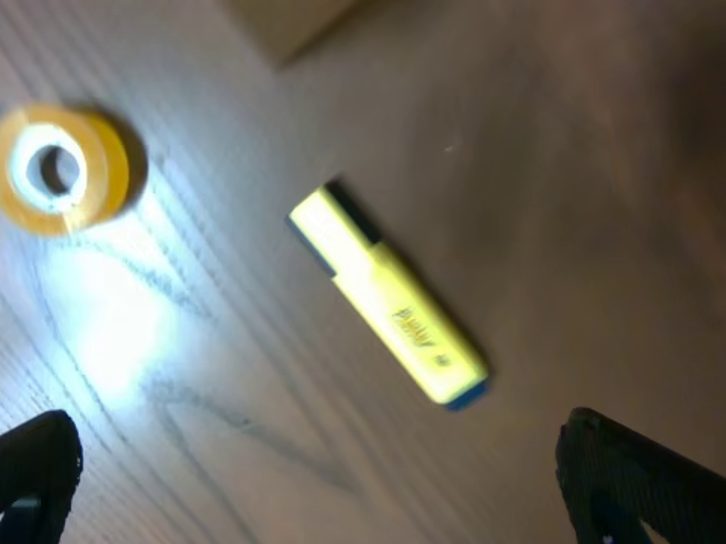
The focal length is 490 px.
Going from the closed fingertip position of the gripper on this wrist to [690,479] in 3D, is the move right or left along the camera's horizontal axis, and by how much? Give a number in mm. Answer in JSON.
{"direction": "right", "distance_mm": 53}

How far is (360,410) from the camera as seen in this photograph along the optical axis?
23.6 cm

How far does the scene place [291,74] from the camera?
201 mm

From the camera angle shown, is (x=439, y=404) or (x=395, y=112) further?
(x=439, y=404)

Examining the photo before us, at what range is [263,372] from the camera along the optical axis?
0.757 ft

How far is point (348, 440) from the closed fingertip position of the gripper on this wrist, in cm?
15.3

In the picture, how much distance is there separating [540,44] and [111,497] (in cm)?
29.5

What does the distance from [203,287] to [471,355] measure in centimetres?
12.4

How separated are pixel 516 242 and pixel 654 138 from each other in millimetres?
67

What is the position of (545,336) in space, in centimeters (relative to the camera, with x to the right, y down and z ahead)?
(8.1, 2.9, 23.0)

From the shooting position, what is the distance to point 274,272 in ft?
0.721

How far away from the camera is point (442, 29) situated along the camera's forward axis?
199 mm

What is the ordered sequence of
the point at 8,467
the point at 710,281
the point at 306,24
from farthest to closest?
the point at 710,281 → the point at 306,24 → the point at 8,467

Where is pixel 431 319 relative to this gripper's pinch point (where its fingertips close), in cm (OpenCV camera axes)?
(3.8, -1.4, 11.9)

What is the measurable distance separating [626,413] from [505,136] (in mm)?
140

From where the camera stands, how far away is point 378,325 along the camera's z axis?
0.215 m

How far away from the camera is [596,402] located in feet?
0.780

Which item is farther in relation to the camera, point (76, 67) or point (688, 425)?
point (688, 425)

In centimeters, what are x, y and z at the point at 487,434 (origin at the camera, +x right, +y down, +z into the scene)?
(5.9, 7.7, 24.0)

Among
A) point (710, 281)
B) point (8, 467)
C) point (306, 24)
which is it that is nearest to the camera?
point (8, 467)

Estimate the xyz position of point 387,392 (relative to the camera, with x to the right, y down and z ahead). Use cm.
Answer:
(1.1, 5.7, 23.4)

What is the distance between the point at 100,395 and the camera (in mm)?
232

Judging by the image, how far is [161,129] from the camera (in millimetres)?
204

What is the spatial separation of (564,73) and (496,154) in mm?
40

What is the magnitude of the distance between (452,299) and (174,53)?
0.525 feet

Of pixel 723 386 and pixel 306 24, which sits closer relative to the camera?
pixel 306 24

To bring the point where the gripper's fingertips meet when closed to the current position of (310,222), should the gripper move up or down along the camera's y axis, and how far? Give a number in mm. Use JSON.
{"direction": "up", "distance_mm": 55}
